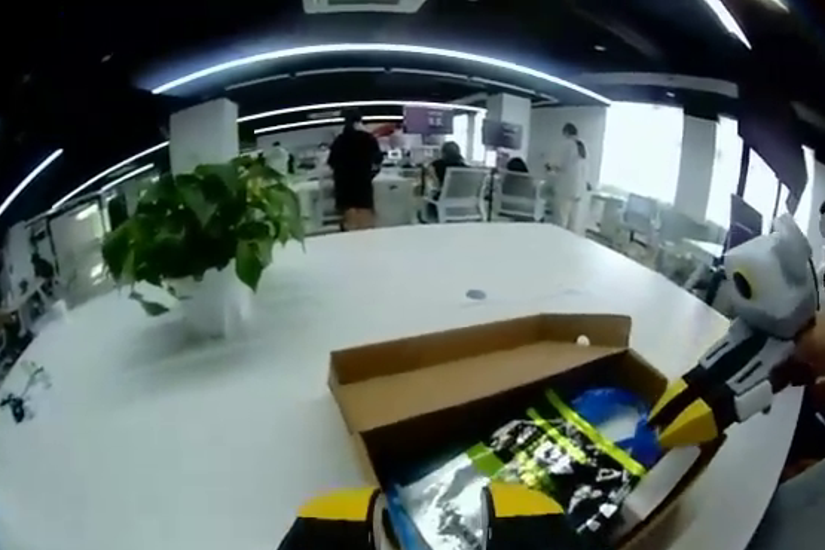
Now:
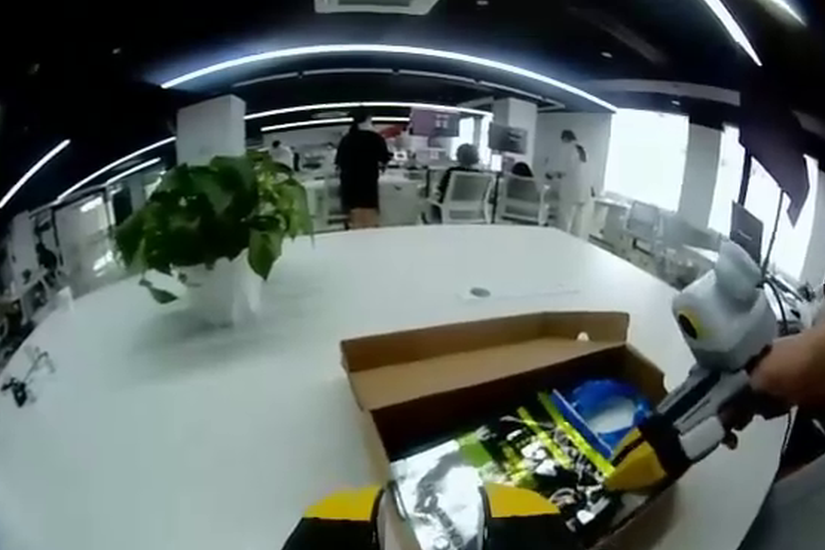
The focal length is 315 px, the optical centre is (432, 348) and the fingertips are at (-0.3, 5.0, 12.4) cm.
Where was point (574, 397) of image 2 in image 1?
[574, 408]
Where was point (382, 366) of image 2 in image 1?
[373, 377]
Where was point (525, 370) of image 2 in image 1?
[522, 383]
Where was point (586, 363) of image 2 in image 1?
[587, 371]
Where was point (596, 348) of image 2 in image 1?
[597, 355]
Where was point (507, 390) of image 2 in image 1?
[502, 402]
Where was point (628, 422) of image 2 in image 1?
[630, 432]
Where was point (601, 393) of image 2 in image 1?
[603, 402]
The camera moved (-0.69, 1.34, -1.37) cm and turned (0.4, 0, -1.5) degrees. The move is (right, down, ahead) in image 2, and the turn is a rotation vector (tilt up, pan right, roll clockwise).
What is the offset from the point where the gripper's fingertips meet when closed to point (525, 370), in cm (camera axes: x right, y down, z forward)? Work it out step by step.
In image 1: (522, 383)
Lens distortion: small
Without the rotation = (522, 383) rotated by (-0.4, 0, 1.5) degrees = (521, 388)
Parallax in y = 388 - 370 = 18 px
Pixels from centre = 388 - 348 = 40 px
Depth = (focal length * move down - pixels from centre * move ahead) / parallax = (315 * 1.34 - 40 * (-1.37)) / 18 = (422.1 - (-54.8)) / 18 = 476.9 / 18 = 26.5 cm
Right of the camera ~ 8.1 cm
Down from the camera ~ 1.9 cm
Offset = (right, down, depth) - fingertips = (8.1, 1.9, 26.5) - (-0.3, 5.0, 12.4) = (8.4, -3.1, 14.1) cm
Between the fingers? no
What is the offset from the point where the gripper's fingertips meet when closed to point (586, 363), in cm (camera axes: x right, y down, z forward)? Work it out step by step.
In image 1: (587, 371)
Lens distortion: too large to triangulate
Depth ~ 29.5 cm
Right of the camera ~ 15.7 cm
Down from the camera ~ 1.5 cm
Offset = (right, down, depth) - fingertips = (15.7, 1.5, 29.5) - (-0.3, 5.0, 12.4) = (16.0, -3.5, 17.1) cm
Between the fingers? no
